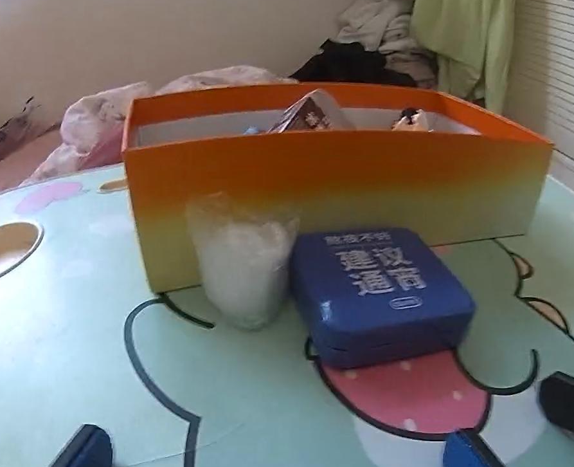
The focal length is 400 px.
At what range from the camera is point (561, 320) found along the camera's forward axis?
156 millimetres

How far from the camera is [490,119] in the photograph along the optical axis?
23.9 cm

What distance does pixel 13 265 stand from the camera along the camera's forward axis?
0.183 meters

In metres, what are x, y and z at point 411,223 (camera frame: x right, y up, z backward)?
(0.060, 0.006, -0.187)

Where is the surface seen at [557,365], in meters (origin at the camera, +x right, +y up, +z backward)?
(0.115, -0.048, -0.132)

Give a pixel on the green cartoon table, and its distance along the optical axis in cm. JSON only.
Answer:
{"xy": [20, 390], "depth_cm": 11.4}

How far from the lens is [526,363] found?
13.3 centimetres

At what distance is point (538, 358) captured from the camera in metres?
0.135

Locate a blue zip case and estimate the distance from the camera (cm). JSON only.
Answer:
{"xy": [375, 287], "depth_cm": 13.8}

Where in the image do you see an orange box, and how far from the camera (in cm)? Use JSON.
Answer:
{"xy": [335, 189], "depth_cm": 16.3}

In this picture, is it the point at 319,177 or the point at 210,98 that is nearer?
the point at 319,177

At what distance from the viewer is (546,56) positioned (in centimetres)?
82.6

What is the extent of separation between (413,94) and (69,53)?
3.816 ft

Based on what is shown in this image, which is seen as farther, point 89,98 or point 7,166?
point 7,166

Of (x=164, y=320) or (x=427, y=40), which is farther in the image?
(x=427, y=40)

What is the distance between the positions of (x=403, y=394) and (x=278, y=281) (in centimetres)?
6.0

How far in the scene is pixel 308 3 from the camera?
1.181 metres

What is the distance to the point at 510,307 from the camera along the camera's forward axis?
0.535ft

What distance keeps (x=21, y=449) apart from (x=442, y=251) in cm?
20.9

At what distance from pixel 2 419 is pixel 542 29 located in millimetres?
1244
